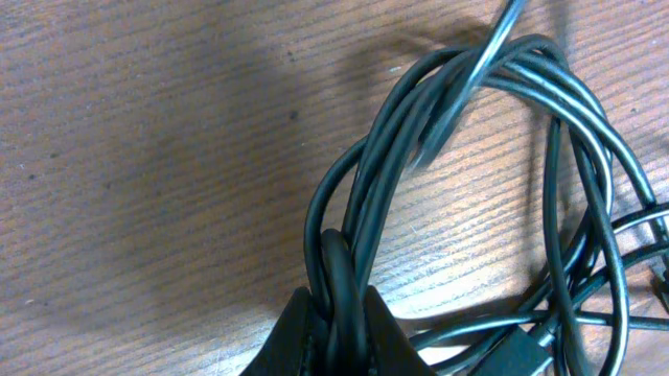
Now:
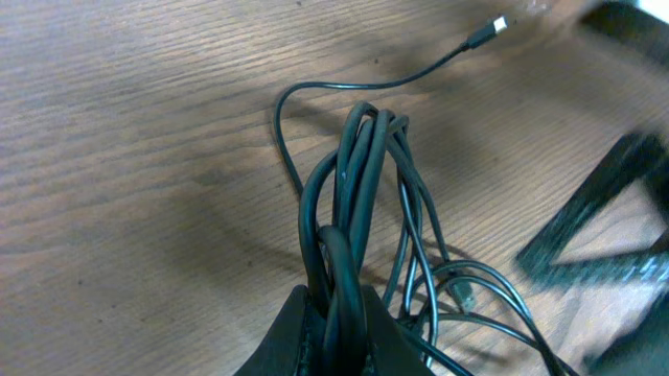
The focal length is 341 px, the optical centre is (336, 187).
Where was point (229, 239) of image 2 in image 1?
[259, 64]
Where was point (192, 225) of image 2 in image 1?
[195, 27]
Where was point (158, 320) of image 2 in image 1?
[132, 184]
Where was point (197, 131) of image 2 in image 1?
out of view
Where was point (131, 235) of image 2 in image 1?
[81, 28]
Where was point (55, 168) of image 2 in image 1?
out of view
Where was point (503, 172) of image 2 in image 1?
out of view
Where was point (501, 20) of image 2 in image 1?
out of view
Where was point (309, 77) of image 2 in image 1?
out of view
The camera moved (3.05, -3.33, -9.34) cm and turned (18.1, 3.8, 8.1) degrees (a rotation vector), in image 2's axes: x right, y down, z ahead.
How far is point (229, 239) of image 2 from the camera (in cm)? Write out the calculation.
Same point in image 1: (259, 64)
Lens distortion: small
With the camera's turn undone = (259, 64) rotated by (-18.1, -3.8, -8.1) degrees = (231, 188)
Parallax in y = 188 − 239 = -51 px
Pixels from centre = 188 − 187 = 1 px
Depth = (focal length × move down − pixels from centre × move ahead) / parallax = (341 × (-3.33) − 1 × (-9.34)) / (-51) = (-1135.53 − (-9.34)) / (-51) = -1126.19 / (-51) = 22.1 cm
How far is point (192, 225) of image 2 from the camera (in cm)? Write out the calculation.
Same point in image 1: (195, 27)
Lens distortion: small
With the camera's turn undone = (195, 27) rotated by (-18.1, -3.8, -8.1) degrees = (168, 163)
Parallax in y = 163 − 225 = -62 px
Pixels from centre = 163 − 187 = -24 px
Depth = (focal length × move down − pixels from centre × move ahead) / parallax = (341 × (-3.33) − (-24) × (-9.34)) / (-62) = (-1135.53 − 224.16) / (-62) = -1359.69 / (-62) = 21.9 cm
